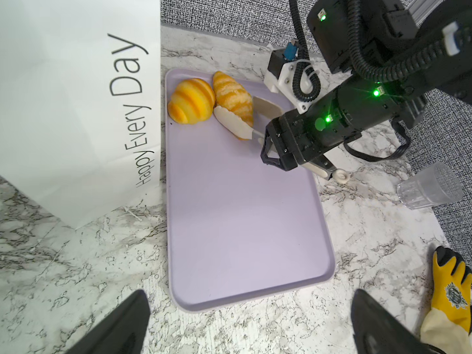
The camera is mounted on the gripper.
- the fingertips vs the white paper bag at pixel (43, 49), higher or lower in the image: lower
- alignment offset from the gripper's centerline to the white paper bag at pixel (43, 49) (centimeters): left: 9.8 / up: 9.1
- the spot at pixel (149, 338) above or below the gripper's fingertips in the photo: below
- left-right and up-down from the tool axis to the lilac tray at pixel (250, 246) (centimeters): right: 0.7 / down: 15.4
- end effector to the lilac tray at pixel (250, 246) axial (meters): 0.196
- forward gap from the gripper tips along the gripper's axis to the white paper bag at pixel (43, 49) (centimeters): 6.0
